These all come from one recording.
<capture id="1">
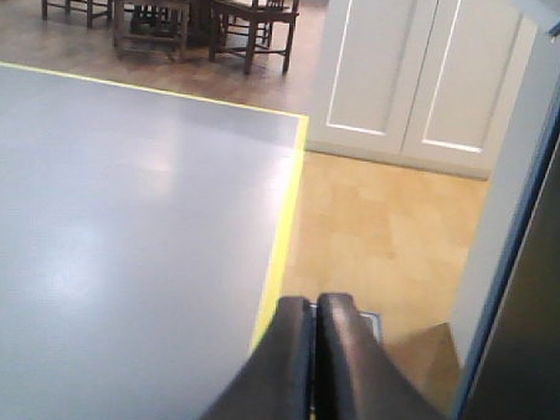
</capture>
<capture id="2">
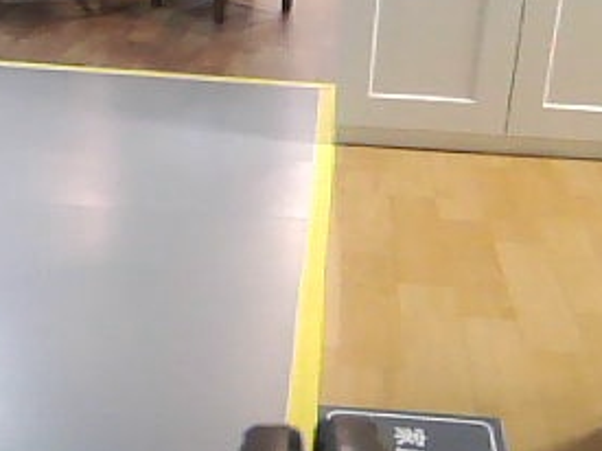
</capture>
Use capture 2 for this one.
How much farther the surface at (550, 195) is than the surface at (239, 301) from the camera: 55 cm.
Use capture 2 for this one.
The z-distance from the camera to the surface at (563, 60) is 285 cm.
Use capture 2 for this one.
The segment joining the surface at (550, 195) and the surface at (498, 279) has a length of 48 cm.
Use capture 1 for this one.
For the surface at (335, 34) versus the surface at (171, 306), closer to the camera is the surface at (171, 306).
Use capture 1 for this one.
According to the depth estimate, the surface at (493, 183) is 166 cm from the camera.
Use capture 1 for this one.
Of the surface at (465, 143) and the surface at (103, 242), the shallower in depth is the surface at (103, 242).
